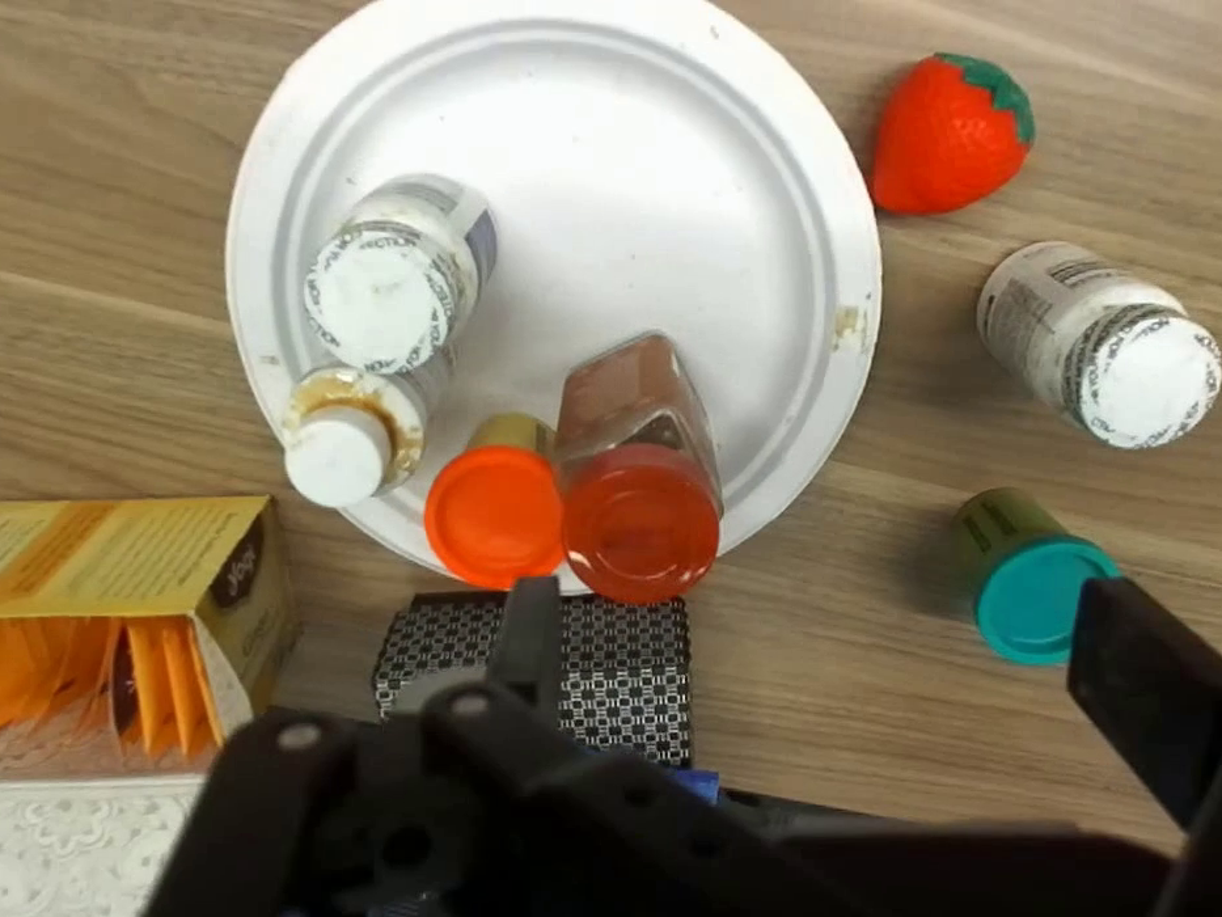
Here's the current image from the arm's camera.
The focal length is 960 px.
(1) Please compare the teal-lidded tub seen at 1035,595 and the red-capped spice jar and say which is nearer to the camera. Answer in a sentence.
Solution: It's the red-capped spice jar.
(2) How about the strawberry, does it exceed 3 centimetres across? Yes or no?
Solution: yes
(3) Tell me the distance from the viewpoint to the orange-lidded tub seen at 494,518. Answer in a sentence.
Solution: It's about 31.9 centimetres away.
